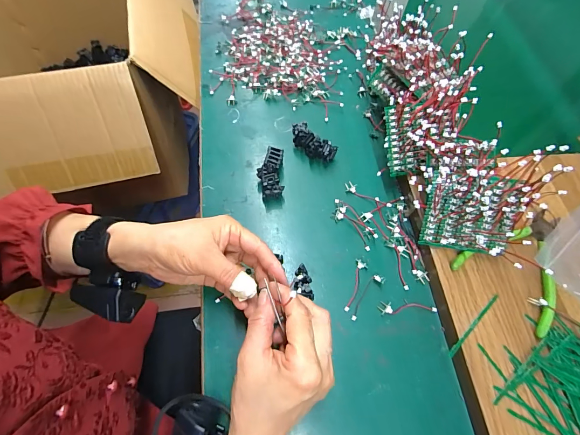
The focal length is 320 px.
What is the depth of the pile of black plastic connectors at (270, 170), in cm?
40.2
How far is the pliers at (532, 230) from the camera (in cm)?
34.9
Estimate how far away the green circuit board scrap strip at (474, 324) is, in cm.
32.0
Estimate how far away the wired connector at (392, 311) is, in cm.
34.7
